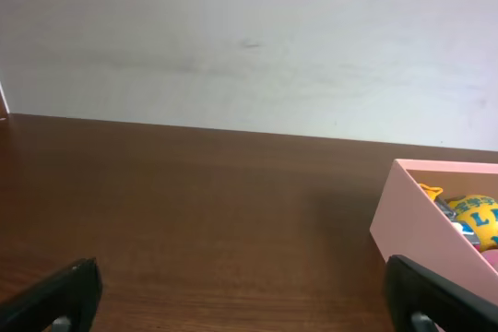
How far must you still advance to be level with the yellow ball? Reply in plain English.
Close to 190 mm.
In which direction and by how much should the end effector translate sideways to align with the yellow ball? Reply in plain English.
250 mm right.
